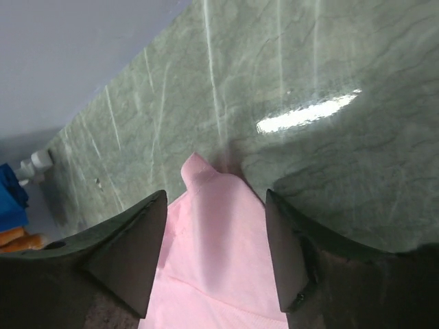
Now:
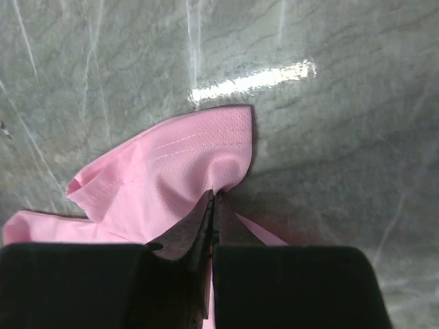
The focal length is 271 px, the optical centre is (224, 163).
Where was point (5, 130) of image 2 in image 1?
[99, 184]
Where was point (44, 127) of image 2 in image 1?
[125, 186]
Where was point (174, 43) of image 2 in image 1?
[210, 140]
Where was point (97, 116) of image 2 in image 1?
[160, 184]
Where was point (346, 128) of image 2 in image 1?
[340, 218]
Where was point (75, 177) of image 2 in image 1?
hidden
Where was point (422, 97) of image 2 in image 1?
[395, 202]
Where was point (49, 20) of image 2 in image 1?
[129, 115]
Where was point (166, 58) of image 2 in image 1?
[205, 150]
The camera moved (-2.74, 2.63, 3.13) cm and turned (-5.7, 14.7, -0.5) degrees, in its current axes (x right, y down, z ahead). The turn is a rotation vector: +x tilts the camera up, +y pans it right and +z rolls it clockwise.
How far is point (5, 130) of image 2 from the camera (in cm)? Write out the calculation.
In image 1: (99, 184)
Lens distortion: small
Corrected for the turn = (99, 184) rotated by (5.7, -14.7, 0.5) degrees = (1, 157)
Disparity in y = 157 - 130 = 27 px
Pixels from centre = 157 - 163 = -6 px
Depth = (focal length * move down - pixels from centre * move ahead) / disparity = (271 * 2.63 - (-6) * 3.13) / 27 = (712.73 - (-18.78)) / 27 = 731.51 / 27 = 27.1 cm
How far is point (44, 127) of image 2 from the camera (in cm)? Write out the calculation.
In image 1: (125, 186)
Lens distortion: small
Corrected for the turn = (125, 186) rotated by (5.7, -14.7, 0.5) degrees = (36, 159)
Disparity in y = 159 - 127 = 32 px
Pixels from centre = 159 - 163 = -4 px
Depth = (focal length * move down - pixels from centre * move ahead) / disparity = (271 * 2.63 - (-4) * 3.13) / 32 = (712.73 - (-12.52)) / 32 = 725.25 / 32 = 22.7 cm
